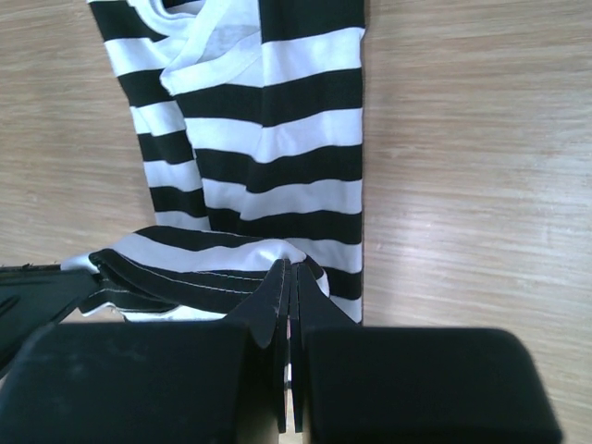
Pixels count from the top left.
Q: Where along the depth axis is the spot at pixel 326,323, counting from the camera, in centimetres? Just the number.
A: 8.2
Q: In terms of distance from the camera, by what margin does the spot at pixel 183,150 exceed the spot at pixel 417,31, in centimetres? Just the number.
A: 6.3
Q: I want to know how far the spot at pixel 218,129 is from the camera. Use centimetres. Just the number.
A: 21.3
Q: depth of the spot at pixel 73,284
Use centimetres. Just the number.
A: 19.4
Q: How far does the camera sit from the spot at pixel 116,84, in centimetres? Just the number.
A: 24.9
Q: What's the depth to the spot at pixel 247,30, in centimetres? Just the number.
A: 19.1
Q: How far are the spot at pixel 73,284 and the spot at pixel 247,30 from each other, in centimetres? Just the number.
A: 16.5
